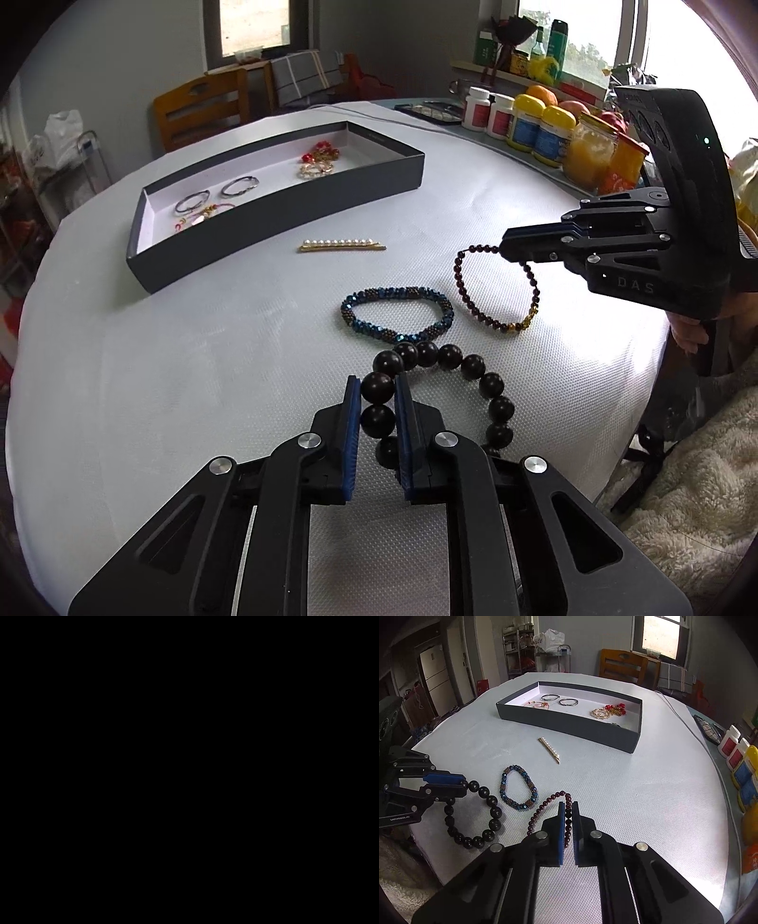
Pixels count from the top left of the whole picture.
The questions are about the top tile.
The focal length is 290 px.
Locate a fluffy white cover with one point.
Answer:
[687,474]

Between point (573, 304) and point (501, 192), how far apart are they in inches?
7.09

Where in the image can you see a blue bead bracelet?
(396,313)

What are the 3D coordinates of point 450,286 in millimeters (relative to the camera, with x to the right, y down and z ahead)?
(52, -19, 208)

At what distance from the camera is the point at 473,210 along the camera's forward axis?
279 mm

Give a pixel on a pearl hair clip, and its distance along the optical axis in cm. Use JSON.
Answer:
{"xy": [342, 245], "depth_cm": 22.9}

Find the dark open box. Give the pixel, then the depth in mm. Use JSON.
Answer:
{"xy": [266, 222], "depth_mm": 226}

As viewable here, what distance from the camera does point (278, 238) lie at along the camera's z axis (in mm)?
238

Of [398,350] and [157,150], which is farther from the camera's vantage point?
[157,150]

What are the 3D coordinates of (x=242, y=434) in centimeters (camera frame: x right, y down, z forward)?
(-7.4, 6.6, 13.6)

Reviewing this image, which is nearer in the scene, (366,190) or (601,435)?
(601,435)

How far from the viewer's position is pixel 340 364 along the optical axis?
0.167m

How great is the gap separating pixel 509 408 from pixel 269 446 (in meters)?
0.128

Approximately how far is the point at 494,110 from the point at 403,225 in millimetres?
410

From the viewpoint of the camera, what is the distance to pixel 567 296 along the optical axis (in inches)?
8.15

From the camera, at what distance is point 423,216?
0.870 ft

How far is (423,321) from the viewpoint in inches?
7.37

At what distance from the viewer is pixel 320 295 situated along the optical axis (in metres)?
0.198

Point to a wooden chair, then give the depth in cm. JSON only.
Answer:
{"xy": [199, 114], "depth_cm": 82.5}

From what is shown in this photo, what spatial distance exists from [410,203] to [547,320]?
0.172 meters

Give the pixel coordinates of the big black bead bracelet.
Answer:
(474,367)

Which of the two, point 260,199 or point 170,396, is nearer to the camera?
point 170,396

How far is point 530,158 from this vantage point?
1.379ft
